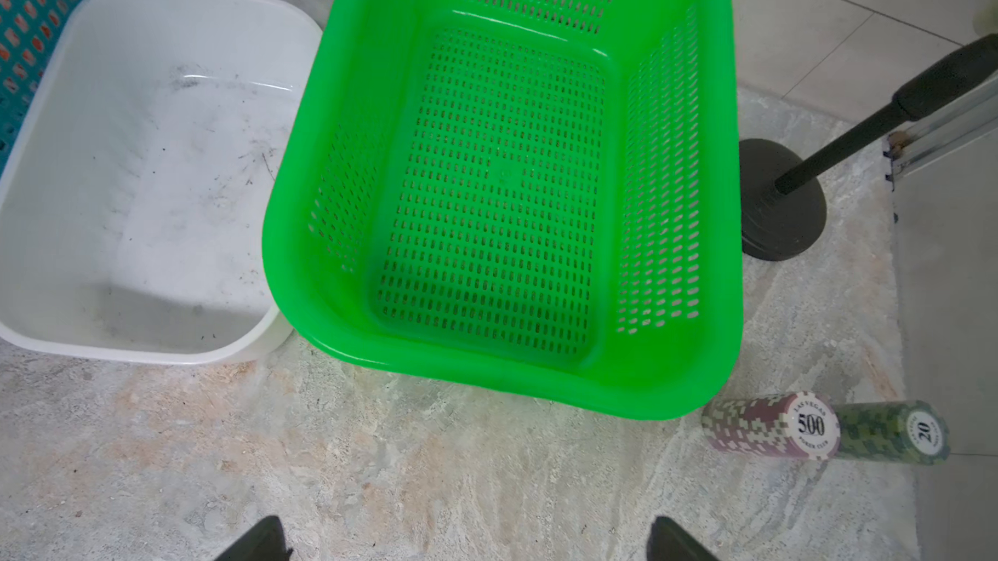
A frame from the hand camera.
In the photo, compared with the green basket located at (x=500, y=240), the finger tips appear lower.
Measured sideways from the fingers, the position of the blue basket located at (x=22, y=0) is 29.8 cm to the left.
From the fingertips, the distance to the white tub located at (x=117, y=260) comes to 31.8 cm.
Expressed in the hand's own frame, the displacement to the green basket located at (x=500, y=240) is 3.0 cm to the right, 0.8 cm up and 23.9 cm forward.
